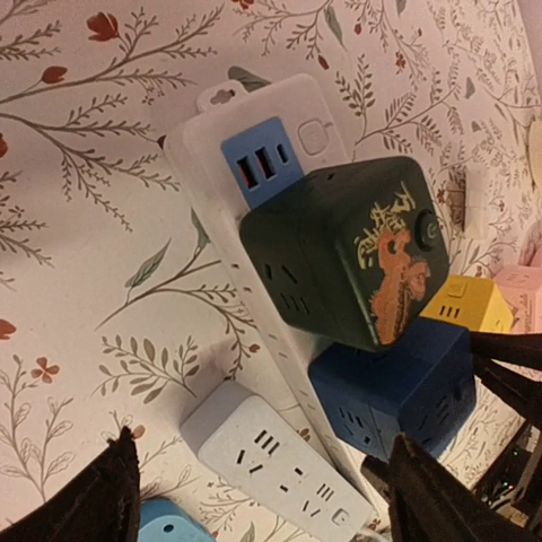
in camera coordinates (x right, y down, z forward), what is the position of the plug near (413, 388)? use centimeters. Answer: 6.1, 5.0, 14.2
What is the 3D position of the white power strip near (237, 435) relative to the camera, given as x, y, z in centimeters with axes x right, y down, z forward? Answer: -1.2, 8.0, 17.0
